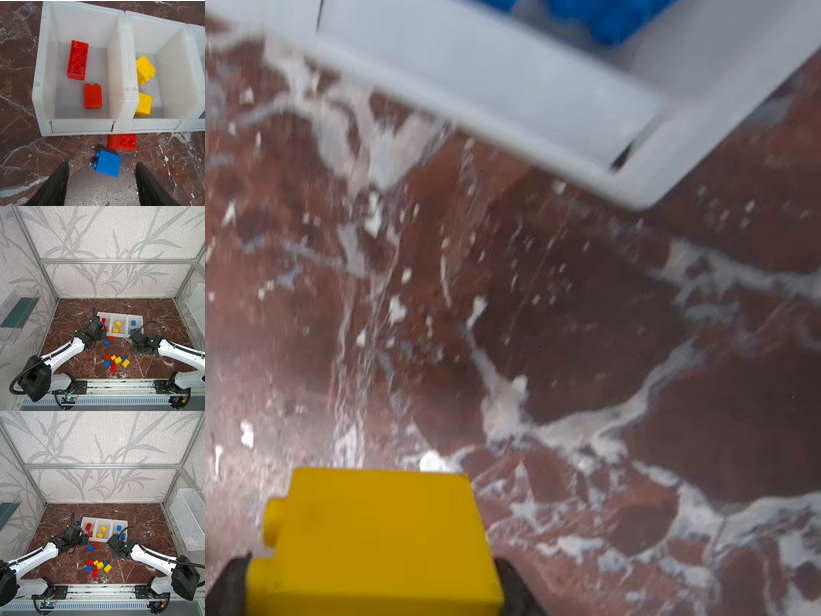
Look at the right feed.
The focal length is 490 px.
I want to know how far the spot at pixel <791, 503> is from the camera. 22.1 cm
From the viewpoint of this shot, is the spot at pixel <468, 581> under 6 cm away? no
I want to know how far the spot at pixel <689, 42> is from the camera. 15.3 cm
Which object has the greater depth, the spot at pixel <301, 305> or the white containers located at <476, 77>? the spot at pixel <301, 305>
